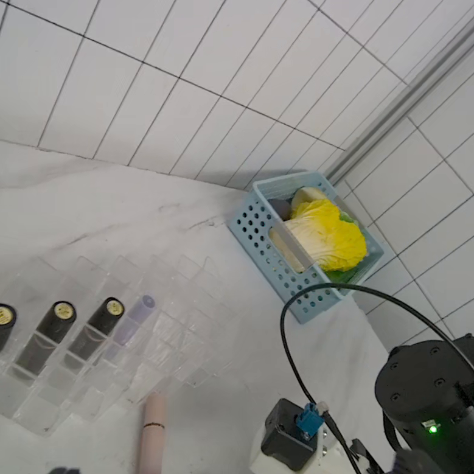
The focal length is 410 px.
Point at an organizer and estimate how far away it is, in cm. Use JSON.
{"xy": [175, 344], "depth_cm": 44.3}
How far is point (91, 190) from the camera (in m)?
0.508
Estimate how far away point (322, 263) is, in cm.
66.9
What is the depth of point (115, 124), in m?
0.550
